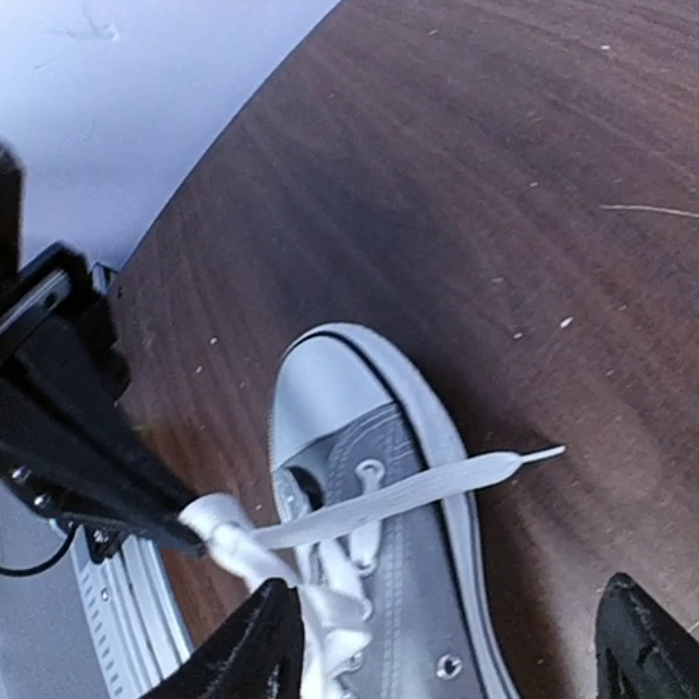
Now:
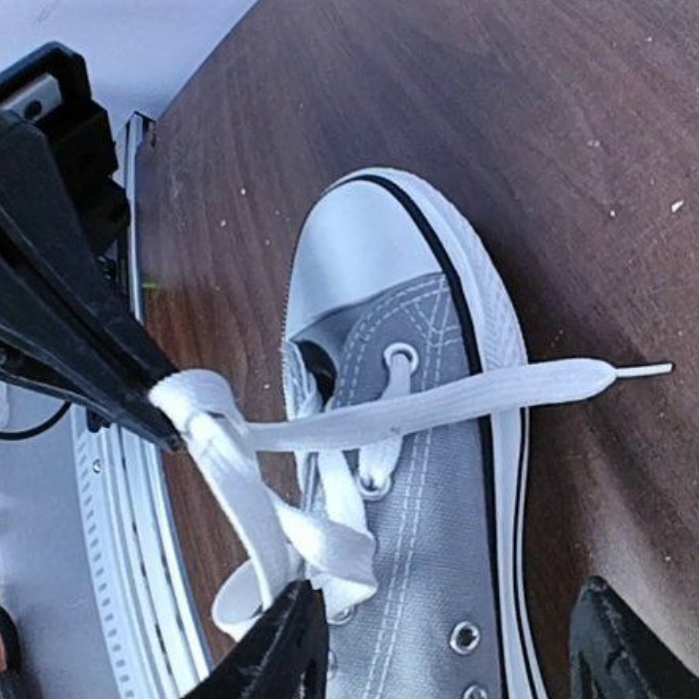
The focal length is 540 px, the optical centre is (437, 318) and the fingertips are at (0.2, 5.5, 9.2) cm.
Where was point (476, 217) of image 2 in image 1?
[413, 351]
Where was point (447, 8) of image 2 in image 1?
[369, 168]
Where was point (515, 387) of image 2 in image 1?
[457, 477]
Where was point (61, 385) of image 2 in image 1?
[104, 516]
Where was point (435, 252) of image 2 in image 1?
[386, 387]
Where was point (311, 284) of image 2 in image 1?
[293, 421]
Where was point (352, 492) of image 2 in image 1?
[349, 571]
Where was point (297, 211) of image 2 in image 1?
[265, 357]
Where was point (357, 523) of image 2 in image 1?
[354, 591]
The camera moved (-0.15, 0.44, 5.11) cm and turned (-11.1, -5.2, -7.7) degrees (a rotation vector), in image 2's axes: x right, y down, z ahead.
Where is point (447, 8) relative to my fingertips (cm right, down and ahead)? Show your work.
In image 1: (369, 168)
Lens distortion: too large to triangulate
Estimated depth ≈ 23.7 cm
Right of the camera ≈ 0.5 cm
Down from the camera ≈ -15.4 cm
From the fingertips = (right, down, depth) - fingertips = (0.5, -15.4, 23.7) - (0.2, 5.5, 9.2) = (0.3, -20.9, 14.5) cm
Between the fingers? no
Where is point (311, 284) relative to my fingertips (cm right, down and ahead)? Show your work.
In image 1: (293, 421)
Lens distortion: too large to triangulate
Estimated depth ≈ 17.1 cm
Right of the camera = (x - centre x) · depth / focal length = (311 - 437) · 17.1 / 540 = -4.0 cm
Down from the camera = (y - centre y) · depth / focal length = (284 - 318) · 17.1 / 540 = -1.1 cm
From the fingertips = (right, down, depth) - fingertips = (-4.0, -1.1, 17.1) - (0.2, 5.5, 9.2) = (-4.2, -6.6, 7.9) cm
Between the fingers? no
